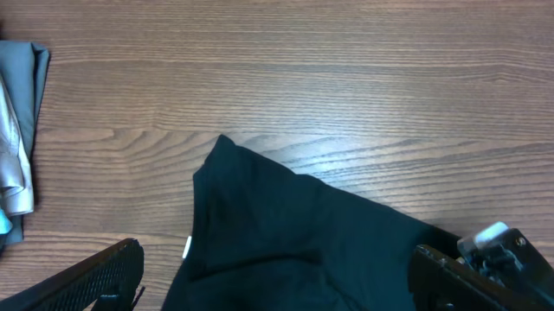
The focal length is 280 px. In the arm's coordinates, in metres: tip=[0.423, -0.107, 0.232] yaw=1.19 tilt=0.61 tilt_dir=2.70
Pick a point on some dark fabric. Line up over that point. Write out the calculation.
Dark fabric: at (300, 247)
Where the gripper would land: (269, 217)
Gap right in the image ≈ 0.036 m
Gap up in the image ≈ -0.034 m
Image right, in the arm's axes = (cos(yaw), sin(yaw)) = (cos(1.19), sin(1.19)) = (0.372, 0.928)
Image up, in the arm's axes = (-sin(yaw), cos(yaw)) = (-0.928, 0.372)
Move = gap right · image right + gap up · image up = 0.036 · (0.372, 0.928) + (-0.034) · (-0.928, 0.372) = (0.045, 0.021) m
Target = tip + move = (0.423, -0.107) + (0.045, 0.021) = (0.468, -0.086) m
Distance to move = √(0.045² + 0.021²) = 0.050 m
Lined up already (within 0.02 m)? 0.050 ≥ 0.02, so no
